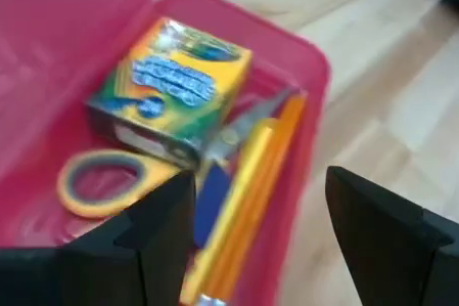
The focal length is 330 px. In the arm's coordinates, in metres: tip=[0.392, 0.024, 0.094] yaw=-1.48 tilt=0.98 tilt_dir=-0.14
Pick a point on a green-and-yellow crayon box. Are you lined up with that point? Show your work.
Green-and-yellow crayon box: at (171, 86)
Going straight down, the gripper lands at: (197, 248)
Offset right in the image ≈ -0.027 m
Offset up in the image ≈ 0.088 m
Image right, in the arm's axes = (cos(yaw), sin(yaw)) = (cos(-1.48), sin(-1.48)) = (0.091, -0.996)
Image up, in the arm's axes = (-sin(yaw), cos(yaw)) = (0.996, 0.091)
Move = offset right · image right + offset up · image up = -0.027 · (0.091, -0.996) + 0.088 · (0.996, 0.091) = (0.085, 0.035) m
Target = tip + move = (0.392, 0.024) + (0.085, 0.035) = (0.477, 0.059) m
Distance to move = √(0.085² + 0.035²) = 0.092 m
Lined up (within 0.02 m)? 0.092 ≥ 0.02, so no
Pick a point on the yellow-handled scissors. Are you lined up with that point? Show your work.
Yellow-handled scissors: at (105, 183)
Going straight down, the gripper lands at: (197, 248)
Offset right in the image ≈ -0.054 m
Offset up in the image ≈ 0.035 m
Image right, in the arm's axes = (cos(yaw), sin(yaw)) = (cos(-1.48), sin(-1.48)) = (0.091, -0.996)
Image up, in the arm's axes = (-sin(yaw), cos(yaw)) = (0.996, 0.091)
Move = offset right · image right + offset up · image up = -0.054 · (0.091, -0.996) + 0.035 · (0.996, 0.091) = (0.030, 0.057) m
Target = tip + move = (0.392, 0.024) + (0.030, 0.057) = (0.422, 0.081) m
Distance to move = √(0.030² + 0.057²) = 0.064 m
Lined up (within 0.02 m)? 0.064 ≥ 0.02, so no
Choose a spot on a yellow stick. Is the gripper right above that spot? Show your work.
Yellow stick: at (253, 168)
Going straight down, the gripper lands at: (197, 248)
Offset right in the image ≈ 0.032 m
Offset up in the image ≈ 0.050 m
Image right, in the arm's axes = (cos(yaw), sin(yaw)) = (cos(-1.48), sin(-1.48)) = (0.091, -0.996)
Image up, in the arm's axes = (-sin(yaw), cos(yaw)) = (0.996, 0.091)
Move = offset right · image right + offset up · image up = 0.032 · (0.091, -0.996) + 0.050 · (0.996, 0.091) = (0.053, -0.027) m
Target = tip + move = (0.392, 0.024) + (0.053, -0.027) = (0.445, -0.003) m
Distance to move = √(0.053² + (-0.027)²) = 0.059 m
Lined up (within 0.02 m)? 0.059 ≥ 0.02, so no
